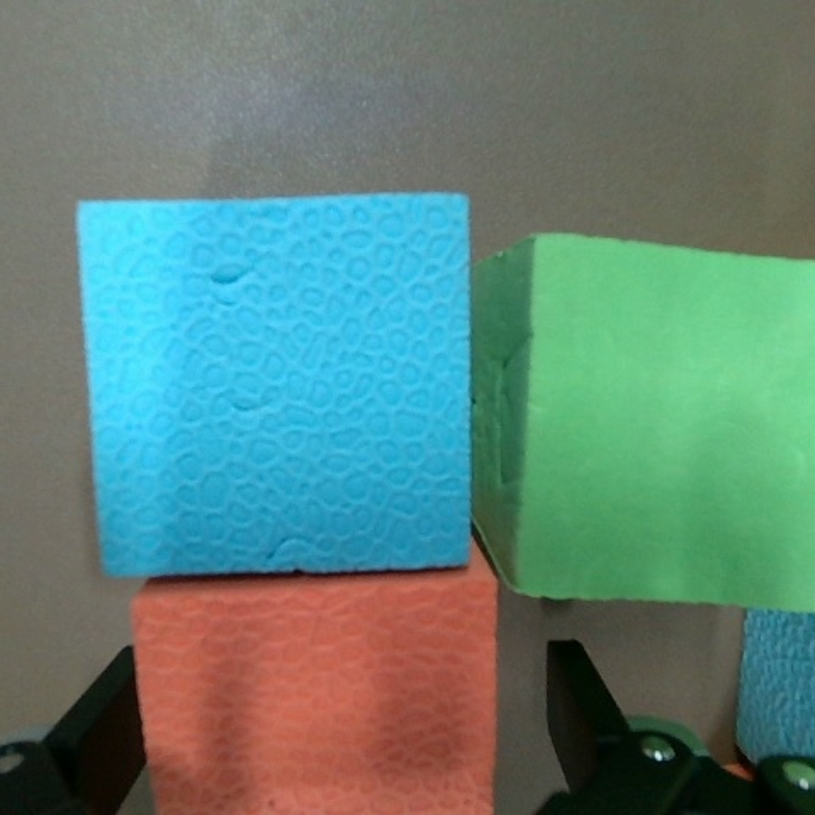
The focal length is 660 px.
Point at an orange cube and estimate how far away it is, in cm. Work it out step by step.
Pixel: (318, 695)
Edge pixels: (138, 679), (496, 679)
Span in pixels = 496 - 138 = 358 px
Real span ≈ 5.7 cm
Distance = focal length · real span / span in pixels = 660 · 5.7 / 358 = 10.5 cm
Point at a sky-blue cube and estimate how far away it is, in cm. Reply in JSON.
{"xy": [274, 384], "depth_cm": 10.2}
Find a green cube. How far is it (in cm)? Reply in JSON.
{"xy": [666, 425], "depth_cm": 10.8}
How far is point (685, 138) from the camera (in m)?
0.163
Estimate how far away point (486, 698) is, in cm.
10.8
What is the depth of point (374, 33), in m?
0.155
